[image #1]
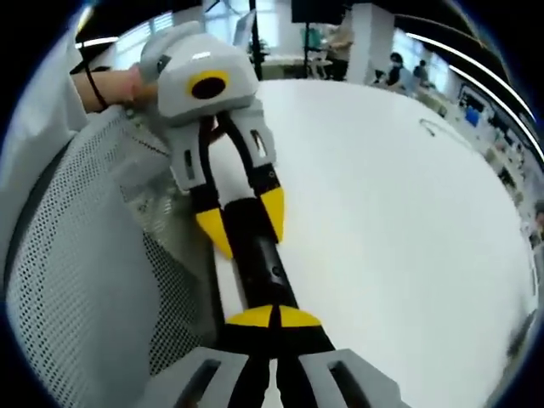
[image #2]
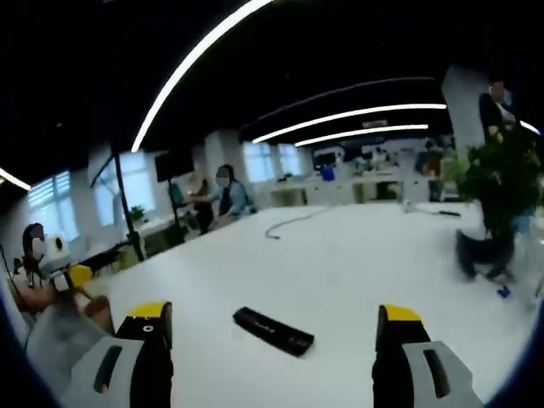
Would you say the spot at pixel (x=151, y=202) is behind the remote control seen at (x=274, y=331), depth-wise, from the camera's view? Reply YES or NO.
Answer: YES
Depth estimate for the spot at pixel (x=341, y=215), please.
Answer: 822 millimeters
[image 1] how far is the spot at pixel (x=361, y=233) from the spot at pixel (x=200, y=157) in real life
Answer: 174 millimeters
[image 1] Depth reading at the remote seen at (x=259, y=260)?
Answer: 143 millimeters
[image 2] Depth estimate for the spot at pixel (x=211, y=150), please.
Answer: 3567 millimeters
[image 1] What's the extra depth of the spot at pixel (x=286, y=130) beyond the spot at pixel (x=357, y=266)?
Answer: 143 millimeters
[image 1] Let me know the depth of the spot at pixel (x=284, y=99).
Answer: 407 millimeters
